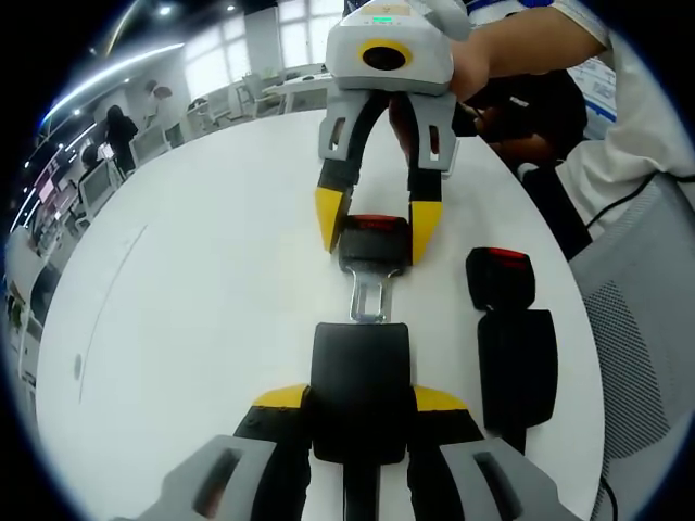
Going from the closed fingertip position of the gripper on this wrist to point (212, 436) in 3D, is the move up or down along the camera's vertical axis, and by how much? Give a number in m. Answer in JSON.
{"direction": "down", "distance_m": 0.050}

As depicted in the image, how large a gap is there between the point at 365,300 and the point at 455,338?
69 mm

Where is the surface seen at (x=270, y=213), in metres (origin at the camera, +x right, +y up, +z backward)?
(-0.090, 0.066, -0.224)

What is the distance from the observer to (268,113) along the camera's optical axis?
2.031m

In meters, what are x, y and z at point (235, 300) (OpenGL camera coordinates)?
(-0.098, -0.019, -0.166)

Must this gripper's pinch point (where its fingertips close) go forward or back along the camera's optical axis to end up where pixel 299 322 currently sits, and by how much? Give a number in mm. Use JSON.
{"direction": "forward", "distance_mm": 39}

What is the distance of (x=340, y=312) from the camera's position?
0.159 meters

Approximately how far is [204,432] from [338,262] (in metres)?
0.168

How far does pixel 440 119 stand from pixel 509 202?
0.573 feet

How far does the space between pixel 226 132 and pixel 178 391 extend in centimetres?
61.3

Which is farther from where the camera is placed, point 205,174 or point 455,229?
point 205,174

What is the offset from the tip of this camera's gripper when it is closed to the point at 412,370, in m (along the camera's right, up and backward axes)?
(0.031, -0.001, -0.018)

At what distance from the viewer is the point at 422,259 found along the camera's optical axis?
0.183m

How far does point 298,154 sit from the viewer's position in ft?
1.005

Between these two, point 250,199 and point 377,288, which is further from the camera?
point 250,199

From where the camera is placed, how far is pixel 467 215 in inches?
8.50

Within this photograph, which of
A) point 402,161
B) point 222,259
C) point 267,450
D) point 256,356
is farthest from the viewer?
point 402,161

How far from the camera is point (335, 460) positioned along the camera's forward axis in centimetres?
7.9

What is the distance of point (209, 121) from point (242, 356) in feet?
13.718

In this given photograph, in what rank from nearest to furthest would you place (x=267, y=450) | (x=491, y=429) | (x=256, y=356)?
(x=267, y=450), (x=491, y=429), (x=256, y=356)

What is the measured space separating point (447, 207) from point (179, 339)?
0.285 m

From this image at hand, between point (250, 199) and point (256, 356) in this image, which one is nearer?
point (256, 356)

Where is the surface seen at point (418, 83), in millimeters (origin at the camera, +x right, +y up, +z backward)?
(41, 127, -108)

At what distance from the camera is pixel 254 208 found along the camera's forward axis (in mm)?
231

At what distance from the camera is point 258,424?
0.216 ft

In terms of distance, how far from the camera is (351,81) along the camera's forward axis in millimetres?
117

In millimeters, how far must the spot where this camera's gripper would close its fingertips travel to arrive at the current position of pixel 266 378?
65
